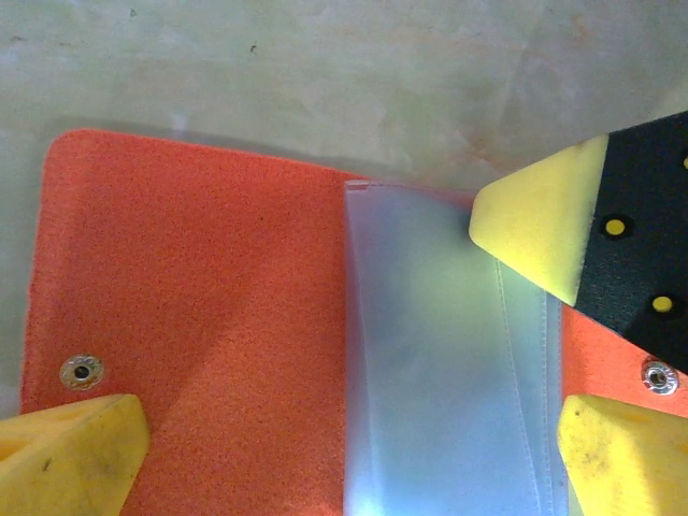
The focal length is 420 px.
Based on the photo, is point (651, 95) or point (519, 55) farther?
point (651, 95)

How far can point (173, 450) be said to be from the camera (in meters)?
0.098

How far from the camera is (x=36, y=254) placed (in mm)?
91

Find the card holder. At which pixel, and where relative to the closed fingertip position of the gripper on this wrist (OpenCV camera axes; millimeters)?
[204, 323], offset (-35, -14, 6)

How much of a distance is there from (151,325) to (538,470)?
0.115 metres

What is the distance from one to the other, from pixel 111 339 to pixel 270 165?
56 mm

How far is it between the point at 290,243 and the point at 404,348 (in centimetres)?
4.2

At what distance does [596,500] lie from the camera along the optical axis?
0.265 ft

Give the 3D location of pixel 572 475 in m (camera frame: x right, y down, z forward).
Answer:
(0.048, 0.046, 0.088)

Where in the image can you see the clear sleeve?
[430,355]

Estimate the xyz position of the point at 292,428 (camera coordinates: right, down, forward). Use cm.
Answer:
(-1.3, 4.3, 10.7)

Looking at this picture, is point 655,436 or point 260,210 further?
point 260,210

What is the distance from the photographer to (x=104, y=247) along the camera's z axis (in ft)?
0.312

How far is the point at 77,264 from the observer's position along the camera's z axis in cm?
9.3

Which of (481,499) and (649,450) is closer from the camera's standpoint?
(649,450)

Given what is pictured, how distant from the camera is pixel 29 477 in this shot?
0.063 metres

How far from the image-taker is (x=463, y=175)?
0.427 ft

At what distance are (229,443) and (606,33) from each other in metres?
0.187

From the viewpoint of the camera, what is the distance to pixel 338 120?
0.117 metres
